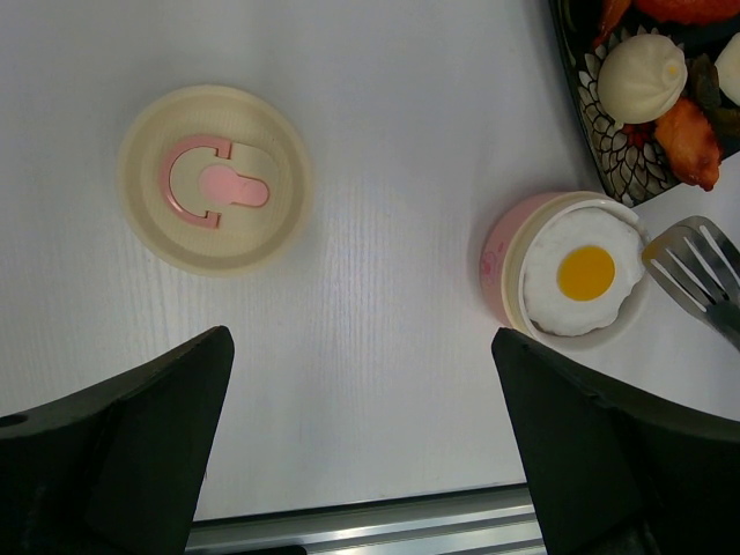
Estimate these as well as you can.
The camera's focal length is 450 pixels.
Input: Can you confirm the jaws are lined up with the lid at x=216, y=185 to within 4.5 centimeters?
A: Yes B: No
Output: B: No
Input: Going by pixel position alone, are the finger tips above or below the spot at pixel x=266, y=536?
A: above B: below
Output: A: above
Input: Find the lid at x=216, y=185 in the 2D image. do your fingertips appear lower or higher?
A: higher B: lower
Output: B: lower
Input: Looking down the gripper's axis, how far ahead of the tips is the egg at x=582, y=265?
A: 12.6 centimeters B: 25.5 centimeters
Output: A: 12.6 centimeters
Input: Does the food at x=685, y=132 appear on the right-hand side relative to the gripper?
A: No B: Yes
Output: B: Yes
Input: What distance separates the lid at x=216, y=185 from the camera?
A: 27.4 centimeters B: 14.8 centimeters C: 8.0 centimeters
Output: A: 27.4 centimeters
